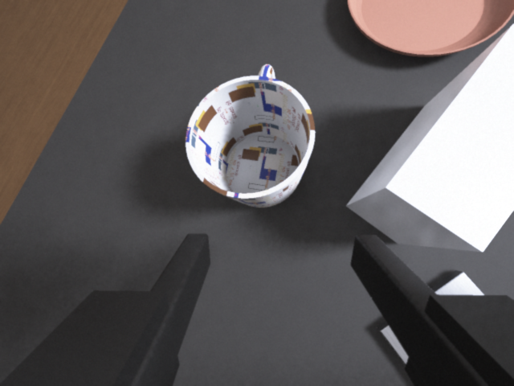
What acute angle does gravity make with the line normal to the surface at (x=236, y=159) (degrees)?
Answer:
0
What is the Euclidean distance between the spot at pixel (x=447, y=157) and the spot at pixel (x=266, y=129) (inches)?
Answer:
5.8
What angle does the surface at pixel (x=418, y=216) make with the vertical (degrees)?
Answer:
0
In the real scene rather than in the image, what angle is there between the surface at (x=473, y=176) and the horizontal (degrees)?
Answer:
0
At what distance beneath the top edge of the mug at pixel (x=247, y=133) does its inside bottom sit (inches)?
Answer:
3.1
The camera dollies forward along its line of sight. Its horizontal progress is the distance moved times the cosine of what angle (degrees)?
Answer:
76
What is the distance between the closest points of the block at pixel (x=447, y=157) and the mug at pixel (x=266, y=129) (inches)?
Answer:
1.9
